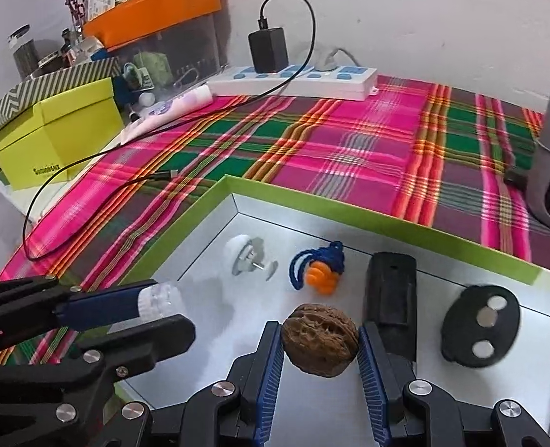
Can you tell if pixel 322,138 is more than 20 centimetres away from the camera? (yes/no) yes
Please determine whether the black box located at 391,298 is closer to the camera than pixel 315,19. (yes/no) yes
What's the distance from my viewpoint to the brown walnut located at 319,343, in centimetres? about 10.0 centimetres
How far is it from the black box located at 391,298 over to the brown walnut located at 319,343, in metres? about 0.051 metres
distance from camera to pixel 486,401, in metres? about 0.099 metres
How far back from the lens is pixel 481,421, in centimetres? about 5.4 centimetres
